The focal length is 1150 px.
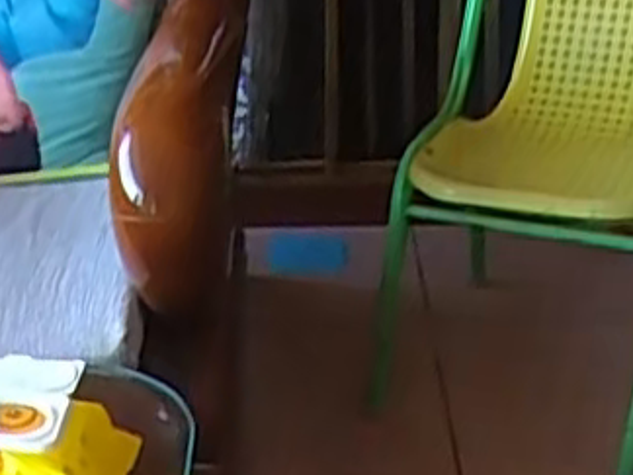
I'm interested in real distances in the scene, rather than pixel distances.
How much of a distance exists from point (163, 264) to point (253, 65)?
3.167 ft

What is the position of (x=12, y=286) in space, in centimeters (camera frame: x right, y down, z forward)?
(-29.0, 4.6, 107.8)

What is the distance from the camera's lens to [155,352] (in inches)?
43.44

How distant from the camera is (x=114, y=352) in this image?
101.4 cm

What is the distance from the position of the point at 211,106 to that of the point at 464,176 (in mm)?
344

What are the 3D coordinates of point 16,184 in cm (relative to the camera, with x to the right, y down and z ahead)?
(-35.4, -6.3, 134.2)

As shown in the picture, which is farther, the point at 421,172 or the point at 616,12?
the point at 616,12

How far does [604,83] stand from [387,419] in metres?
0.502

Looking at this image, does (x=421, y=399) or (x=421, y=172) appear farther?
(x=421, y=399)

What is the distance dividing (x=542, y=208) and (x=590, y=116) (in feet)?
0.780

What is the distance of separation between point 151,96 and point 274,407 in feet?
1.912

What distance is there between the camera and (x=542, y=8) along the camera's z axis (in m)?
1.413

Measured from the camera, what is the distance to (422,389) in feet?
5.092

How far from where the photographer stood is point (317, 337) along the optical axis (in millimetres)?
1522

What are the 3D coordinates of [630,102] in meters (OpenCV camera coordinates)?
(0.381, -0.162, 1.474)

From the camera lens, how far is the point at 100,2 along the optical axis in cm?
134.1

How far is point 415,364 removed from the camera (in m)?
1.540

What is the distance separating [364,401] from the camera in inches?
60.54

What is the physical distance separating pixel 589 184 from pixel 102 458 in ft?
2.637

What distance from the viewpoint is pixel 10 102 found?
134.1cm
